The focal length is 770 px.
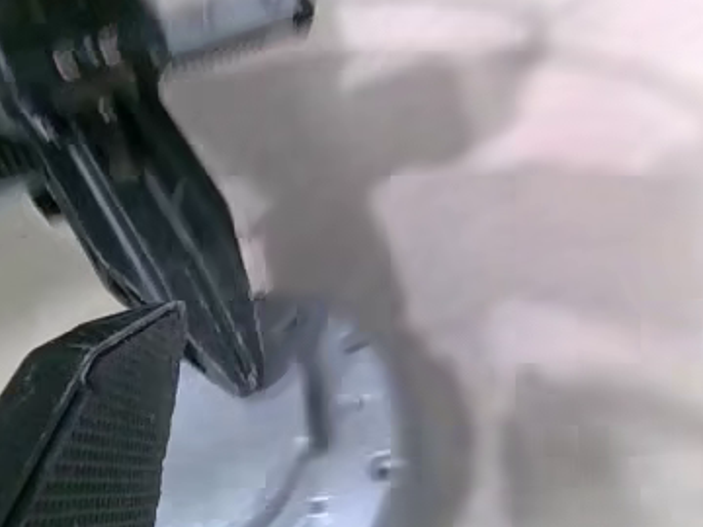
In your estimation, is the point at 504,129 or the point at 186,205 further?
the point at 504,129

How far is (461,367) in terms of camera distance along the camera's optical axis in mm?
206

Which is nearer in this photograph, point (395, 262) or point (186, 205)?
point (186, 205)

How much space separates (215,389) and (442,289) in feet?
0.26

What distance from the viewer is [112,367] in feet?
0.26

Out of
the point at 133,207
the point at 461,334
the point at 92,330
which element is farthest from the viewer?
the point at 461,334

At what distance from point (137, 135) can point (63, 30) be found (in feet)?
0.08

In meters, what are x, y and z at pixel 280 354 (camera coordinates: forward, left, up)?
(0.180, 0.016, -0.021)

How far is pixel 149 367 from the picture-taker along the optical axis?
90 millimetres

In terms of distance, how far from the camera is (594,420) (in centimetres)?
18.7

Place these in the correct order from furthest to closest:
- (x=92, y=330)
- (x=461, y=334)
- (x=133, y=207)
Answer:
(x=461, y=334), (x=133, y=207), (x=92, y=330)

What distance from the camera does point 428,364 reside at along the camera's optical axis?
0.688 feet

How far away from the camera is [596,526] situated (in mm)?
173

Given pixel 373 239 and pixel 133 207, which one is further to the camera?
pixel 373 239

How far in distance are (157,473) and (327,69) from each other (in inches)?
9.41

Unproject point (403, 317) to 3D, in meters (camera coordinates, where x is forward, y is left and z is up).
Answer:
(0.223, -0.015, -0.016)

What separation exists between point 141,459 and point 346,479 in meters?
0.09

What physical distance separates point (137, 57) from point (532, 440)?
0.13 meters

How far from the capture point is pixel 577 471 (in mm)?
181

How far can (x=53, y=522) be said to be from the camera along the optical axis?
6.4 centimetres

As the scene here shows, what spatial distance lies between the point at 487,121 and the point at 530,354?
9.6 cm

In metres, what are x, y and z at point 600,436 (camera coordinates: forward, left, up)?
(0.185, -0.061, -0.042)

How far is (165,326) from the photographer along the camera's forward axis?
0.10m
